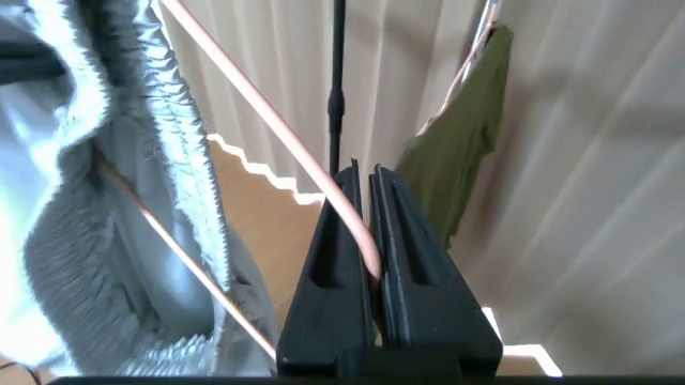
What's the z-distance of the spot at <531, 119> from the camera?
66.4 centimetres
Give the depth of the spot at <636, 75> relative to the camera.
52.9 centimetres
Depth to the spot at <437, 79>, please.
72.1 centimetres
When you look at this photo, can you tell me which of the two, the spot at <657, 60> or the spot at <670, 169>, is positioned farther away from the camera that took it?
the spot at <670, 169>
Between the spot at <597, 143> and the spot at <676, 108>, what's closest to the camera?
the spot at <676, 108>
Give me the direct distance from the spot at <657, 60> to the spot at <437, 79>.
34.6 centimetres
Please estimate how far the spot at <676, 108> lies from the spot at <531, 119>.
20.4 centimetres
